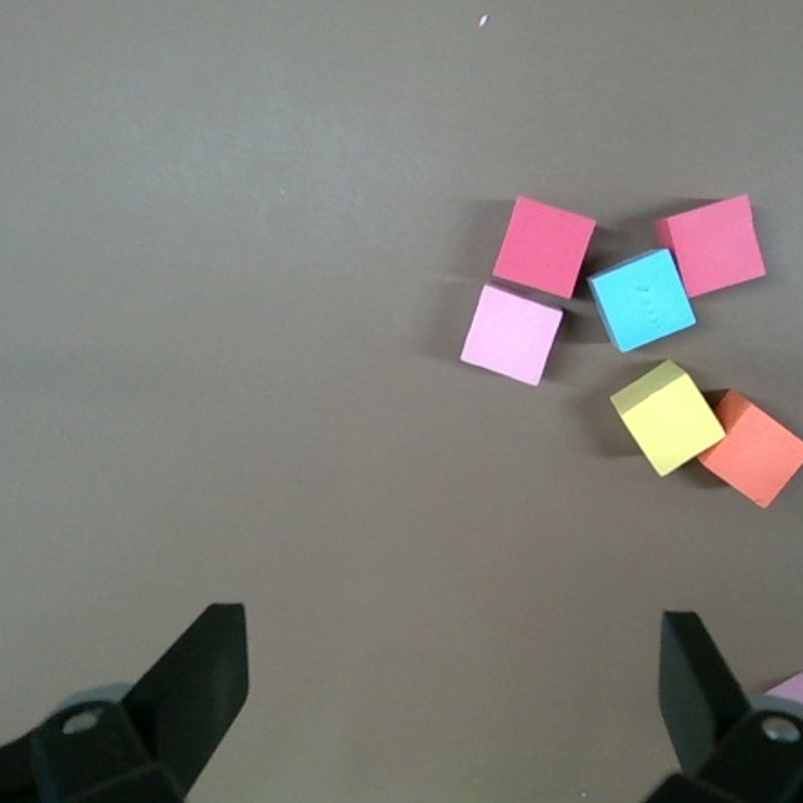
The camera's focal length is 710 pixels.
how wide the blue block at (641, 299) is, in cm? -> around 6.2 centimeters
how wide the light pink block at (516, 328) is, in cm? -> around 6.1 centimeters
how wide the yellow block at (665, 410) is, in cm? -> around 5.8 centimeters
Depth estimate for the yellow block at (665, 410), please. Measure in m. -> around 0.530 meters
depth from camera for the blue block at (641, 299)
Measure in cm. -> around 51.6 centimeters
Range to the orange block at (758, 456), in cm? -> around 54.0 centimeters
